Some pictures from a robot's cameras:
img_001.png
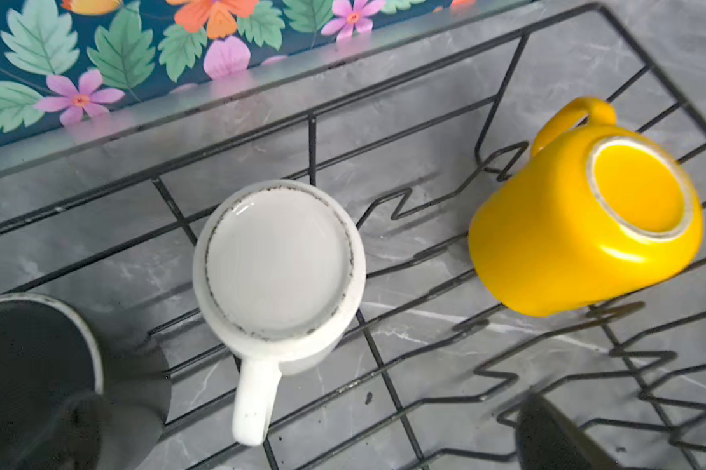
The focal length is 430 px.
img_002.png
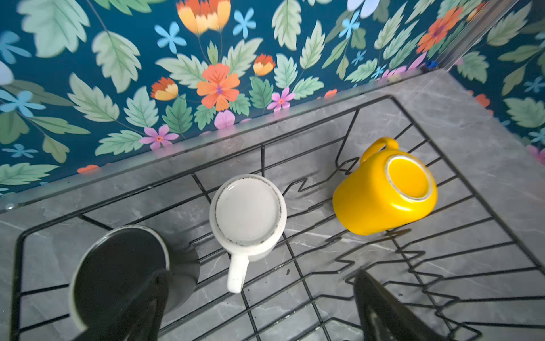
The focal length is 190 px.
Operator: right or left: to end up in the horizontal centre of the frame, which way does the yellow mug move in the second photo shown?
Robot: left
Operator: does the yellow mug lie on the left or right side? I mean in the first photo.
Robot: right
